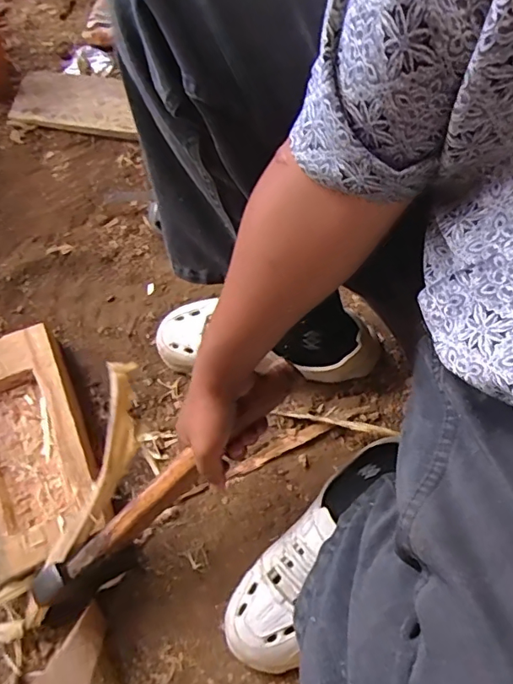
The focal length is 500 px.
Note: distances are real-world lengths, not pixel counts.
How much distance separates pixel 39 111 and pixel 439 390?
0.82 metres

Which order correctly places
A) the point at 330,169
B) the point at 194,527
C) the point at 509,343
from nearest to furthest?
the point at 509,343 < the point at 330,169 < the point at 194,527

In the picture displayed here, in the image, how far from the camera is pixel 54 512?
0.61 metres

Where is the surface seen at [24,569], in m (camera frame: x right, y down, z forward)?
(-0.240, 0.237, 0.579)

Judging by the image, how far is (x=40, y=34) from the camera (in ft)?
3.12

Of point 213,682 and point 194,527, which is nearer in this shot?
point 213,682

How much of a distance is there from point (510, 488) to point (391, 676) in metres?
0.11

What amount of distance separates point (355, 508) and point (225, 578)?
0.685ft

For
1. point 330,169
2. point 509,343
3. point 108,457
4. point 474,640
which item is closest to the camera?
point 474,640

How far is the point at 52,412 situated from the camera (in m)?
0.66

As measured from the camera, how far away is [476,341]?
27.9 centimetres

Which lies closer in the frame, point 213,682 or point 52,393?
point 213,682

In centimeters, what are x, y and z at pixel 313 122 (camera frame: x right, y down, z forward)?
(3.7, -13.9, 30.5)

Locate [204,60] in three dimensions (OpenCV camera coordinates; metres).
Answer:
(-0.035, -0.199, 0.345)

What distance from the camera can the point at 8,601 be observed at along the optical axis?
1.928 feet

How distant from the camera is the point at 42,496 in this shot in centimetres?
62.0

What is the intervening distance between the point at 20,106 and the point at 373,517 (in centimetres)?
84.9

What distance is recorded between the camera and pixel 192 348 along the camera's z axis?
0.66m

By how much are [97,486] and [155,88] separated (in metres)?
0.38

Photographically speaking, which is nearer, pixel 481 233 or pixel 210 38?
pixel 481 233

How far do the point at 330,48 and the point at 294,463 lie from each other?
0.50 meters

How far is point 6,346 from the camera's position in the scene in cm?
67.6

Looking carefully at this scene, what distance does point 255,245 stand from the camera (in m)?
0.36
